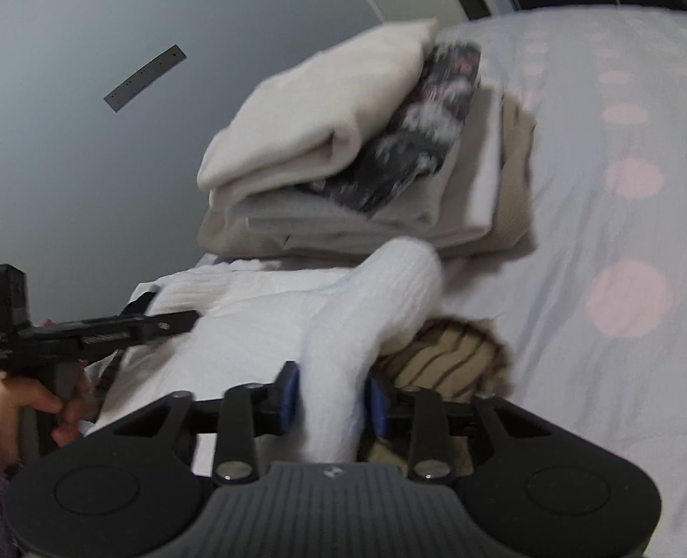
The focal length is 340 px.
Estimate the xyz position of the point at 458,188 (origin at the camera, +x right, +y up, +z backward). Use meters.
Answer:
(0.091, 0.073, -0.253)

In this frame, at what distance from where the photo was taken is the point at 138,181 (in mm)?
1230

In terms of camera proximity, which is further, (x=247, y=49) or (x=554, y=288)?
(x=247, y=49)

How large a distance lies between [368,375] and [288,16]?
1990mm

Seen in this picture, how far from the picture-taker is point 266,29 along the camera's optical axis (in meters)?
1.375

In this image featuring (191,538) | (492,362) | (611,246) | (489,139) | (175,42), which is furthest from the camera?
(175,42)

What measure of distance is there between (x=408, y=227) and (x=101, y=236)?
1.440 m

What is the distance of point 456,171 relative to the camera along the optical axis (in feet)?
0.857

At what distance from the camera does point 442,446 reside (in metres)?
0.064

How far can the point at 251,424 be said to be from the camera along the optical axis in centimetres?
7.3

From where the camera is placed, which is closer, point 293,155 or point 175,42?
point 293,155

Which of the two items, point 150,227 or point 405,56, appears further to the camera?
point 150,227

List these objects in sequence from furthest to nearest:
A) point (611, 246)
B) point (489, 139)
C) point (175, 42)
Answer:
1. point (175, 42)
2. point (489, 139)
3. point (611, 246)

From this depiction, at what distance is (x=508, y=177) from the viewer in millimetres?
256

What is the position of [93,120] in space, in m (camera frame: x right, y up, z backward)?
(-1.046, 0.684, -1.017)

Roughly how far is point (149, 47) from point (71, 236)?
0.904 meters

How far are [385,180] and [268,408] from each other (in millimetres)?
160

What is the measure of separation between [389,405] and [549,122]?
437 mm

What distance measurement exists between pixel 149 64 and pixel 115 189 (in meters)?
0.592

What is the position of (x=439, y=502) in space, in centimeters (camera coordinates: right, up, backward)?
(1.6, -3.7, -4.5)

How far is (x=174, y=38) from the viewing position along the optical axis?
1116mm

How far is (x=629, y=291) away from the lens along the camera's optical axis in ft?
0.599

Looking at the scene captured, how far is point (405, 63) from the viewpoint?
0.245 meters
